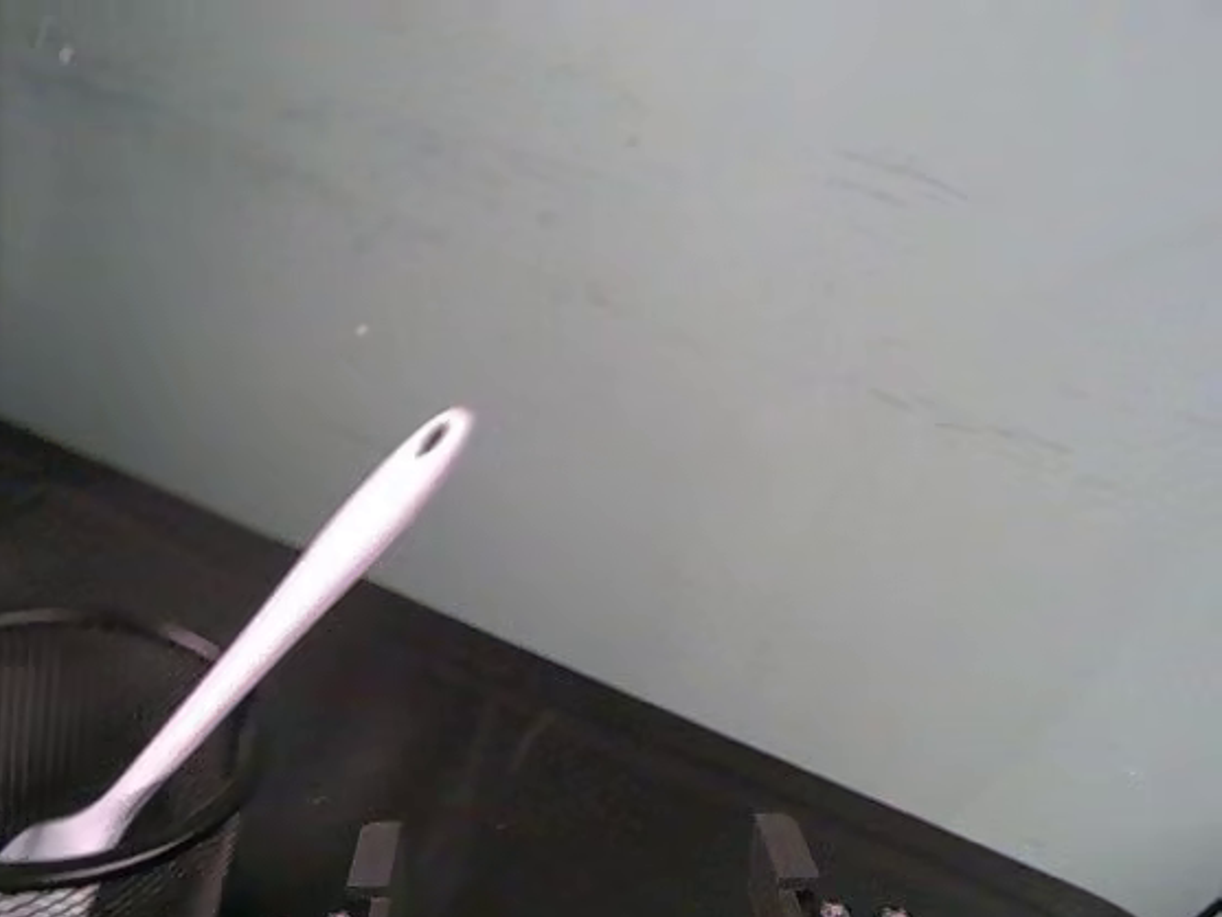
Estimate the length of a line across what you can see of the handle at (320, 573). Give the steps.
True size: about 13.1 cm
Edge pixels: (108, 802), (468, 415)
Apparent size = sqrt((468 - 108)^2 + (802 - 415)^2) = 529 px
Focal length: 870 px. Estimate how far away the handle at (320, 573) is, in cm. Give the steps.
Depth = focal length * true size / apparent size = 870 * 13.1 / 529 = 21.5 cm
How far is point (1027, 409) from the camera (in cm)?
61.9
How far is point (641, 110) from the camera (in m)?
0.624
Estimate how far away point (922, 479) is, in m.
0.658
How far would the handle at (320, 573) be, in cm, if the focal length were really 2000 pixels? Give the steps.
Depth = focal length * true size / apparent size = 2000 * 13.1 / 529 = 49.5 cm
